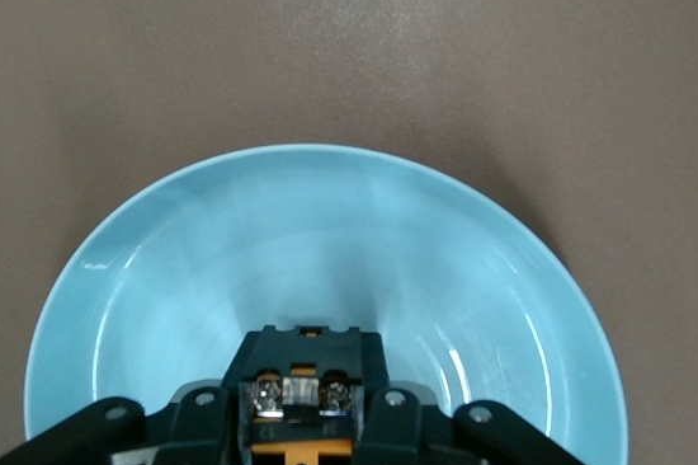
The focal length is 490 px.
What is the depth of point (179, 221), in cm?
15.3
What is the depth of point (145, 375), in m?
0.166
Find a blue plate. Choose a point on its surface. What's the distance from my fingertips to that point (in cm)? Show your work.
Where the fingertips would meet: at (311, 378), depth ≈ 16.4 cm
Blue plate: at (283, 236), depth ≈ 15.7 cm
Forward = object depth − fingertip depth = 15.7 − 16.4 = -0.7 cm
Right of the fingertips ≈ -0.9 cm
Down from the fingertips ≈ -4.8 cm
Total distance = √(forward² + right² + down²) = √((-0.7)² + (-0.9)² + (-4.8)²) = 4.9 cm
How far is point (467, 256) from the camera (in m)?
0.151
